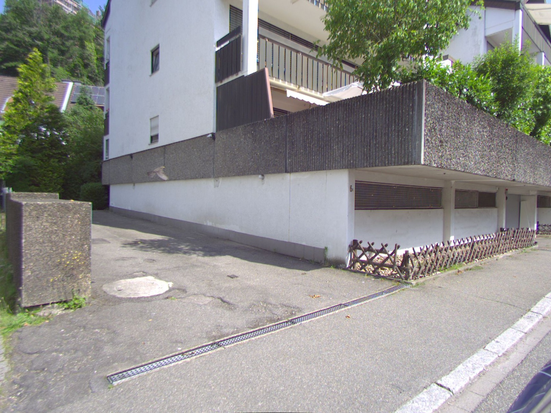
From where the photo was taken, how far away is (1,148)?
61.5 feet

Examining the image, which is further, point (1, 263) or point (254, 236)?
point (254, 236)

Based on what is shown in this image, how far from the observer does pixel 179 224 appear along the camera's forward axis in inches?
488

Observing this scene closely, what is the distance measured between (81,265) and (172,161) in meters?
7.00

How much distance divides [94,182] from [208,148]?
15.0 metres

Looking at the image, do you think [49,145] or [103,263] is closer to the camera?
[103,263]

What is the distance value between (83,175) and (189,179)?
13.4 metres

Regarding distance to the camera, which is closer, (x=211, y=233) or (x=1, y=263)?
(x=1, y=263)

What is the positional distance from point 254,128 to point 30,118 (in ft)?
61.7

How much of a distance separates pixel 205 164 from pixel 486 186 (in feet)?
32.7

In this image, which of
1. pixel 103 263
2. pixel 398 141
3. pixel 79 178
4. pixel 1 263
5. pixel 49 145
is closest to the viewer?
pixel 1 263

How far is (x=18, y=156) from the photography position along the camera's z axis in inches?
760

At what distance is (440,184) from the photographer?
991cm

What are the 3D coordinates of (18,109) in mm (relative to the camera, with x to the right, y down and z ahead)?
(-15151, -5475, 20031)

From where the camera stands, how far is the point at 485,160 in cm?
731

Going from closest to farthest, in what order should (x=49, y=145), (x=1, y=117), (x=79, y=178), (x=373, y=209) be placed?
1. (x=373, y=209)
2. (x=1, y=117)
3. (x=49, y=145)
4. (x=79, y=178)

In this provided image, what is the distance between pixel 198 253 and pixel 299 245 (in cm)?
229

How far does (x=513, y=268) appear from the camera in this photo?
7.22 meters

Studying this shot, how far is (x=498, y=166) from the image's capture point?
25.9ft

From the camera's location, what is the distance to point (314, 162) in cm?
724

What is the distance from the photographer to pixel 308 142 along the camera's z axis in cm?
736

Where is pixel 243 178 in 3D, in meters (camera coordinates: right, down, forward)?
(-0.88, -0.75, 9.41)

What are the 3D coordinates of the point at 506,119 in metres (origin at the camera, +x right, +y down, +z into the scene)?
(5.58, -2.02, 8.26)
